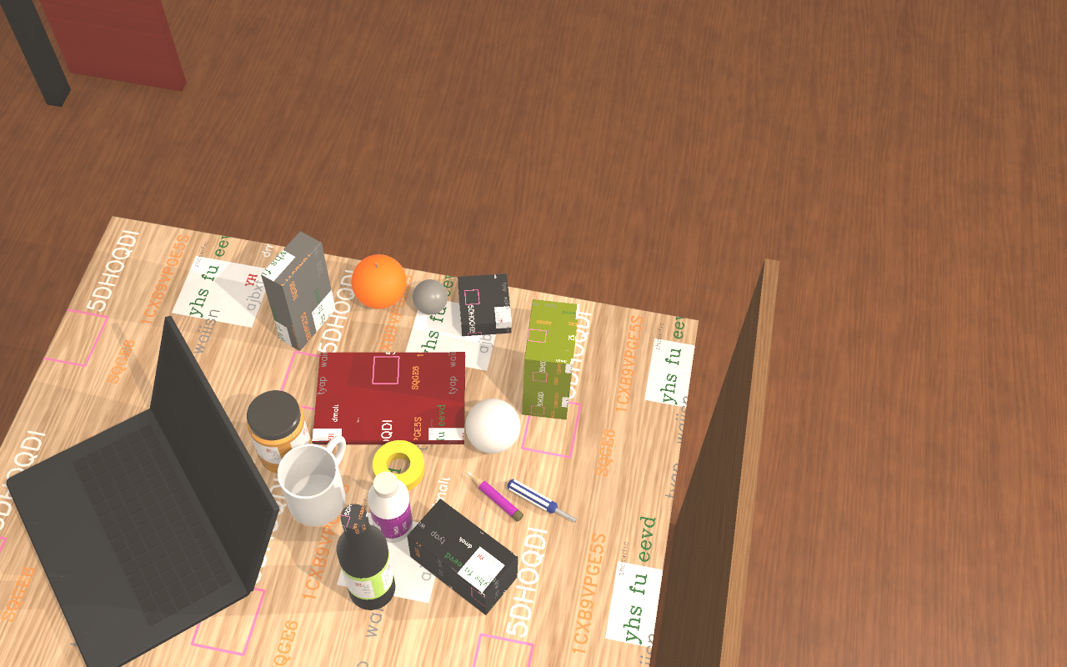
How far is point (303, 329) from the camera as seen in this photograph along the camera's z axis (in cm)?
167.1

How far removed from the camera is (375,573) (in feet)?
4.59

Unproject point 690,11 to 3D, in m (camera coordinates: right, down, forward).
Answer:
(0.426, -0.873, 3.193)

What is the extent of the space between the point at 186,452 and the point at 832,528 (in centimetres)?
139.3

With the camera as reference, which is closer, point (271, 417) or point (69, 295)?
point (271, 417)

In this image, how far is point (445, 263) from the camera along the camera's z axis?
8.959ft

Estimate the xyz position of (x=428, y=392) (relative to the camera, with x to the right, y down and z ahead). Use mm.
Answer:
(-148, 82, 1654)

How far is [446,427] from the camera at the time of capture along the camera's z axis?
162.6 cm

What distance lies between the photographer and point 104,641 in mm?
1455

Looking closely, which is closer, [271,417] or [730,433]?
[271,417]

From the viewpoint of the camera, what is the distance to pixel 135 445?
5.232 ft

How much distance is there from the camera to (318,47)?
10.115 ft

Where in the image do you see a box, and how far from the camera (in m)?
(463, 556), 1.461 m

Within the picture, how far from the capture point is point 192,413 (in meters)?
1.50

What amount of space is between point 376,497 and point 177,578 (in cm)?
28.3

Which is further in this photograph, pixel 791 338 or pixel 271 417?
pixel 791 338

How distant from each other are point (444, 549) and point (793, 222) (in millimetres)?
1635

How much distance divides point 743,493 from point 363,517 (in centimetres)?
45.5
